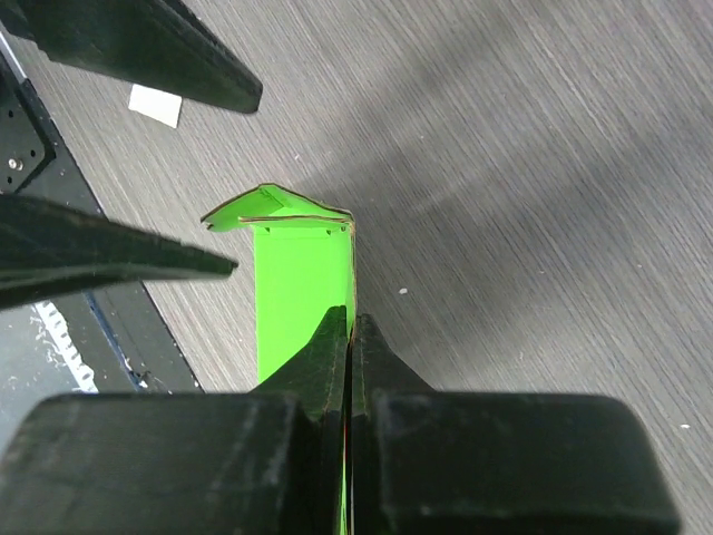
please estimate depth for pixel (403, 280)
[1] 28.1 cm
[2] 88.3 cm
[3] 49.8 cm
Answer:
1
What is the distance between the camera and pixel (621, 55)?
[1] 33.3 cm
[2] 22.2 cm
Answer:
2
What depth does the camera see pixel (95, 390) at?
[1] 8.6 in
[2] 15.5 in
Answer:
2
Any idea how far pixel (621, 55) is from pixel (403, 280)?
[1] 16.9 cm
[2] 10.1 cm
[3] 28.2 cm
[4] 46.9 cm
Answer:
1
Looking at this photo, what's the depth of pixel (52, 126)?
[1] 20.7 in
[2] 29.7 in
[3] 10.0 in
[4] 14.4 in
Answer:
4
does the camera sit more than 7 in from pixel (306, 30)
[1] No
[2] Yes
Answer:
2
